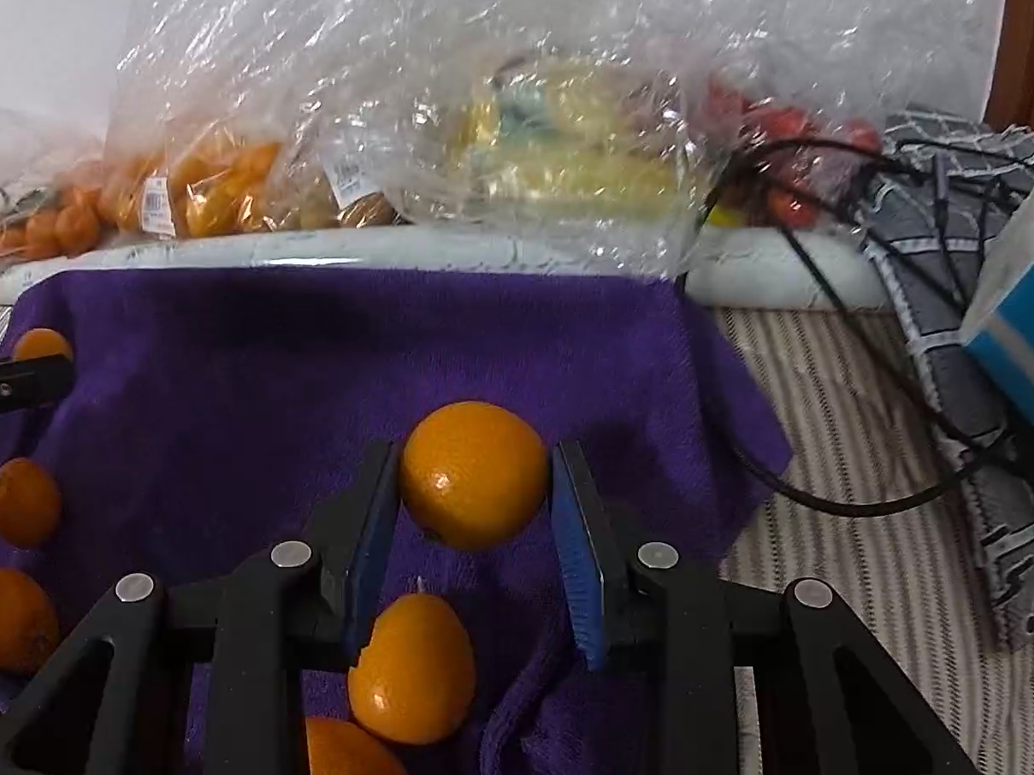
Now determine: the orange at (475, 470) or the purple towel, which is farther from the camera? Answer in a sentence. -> The more distant is the purple towel.
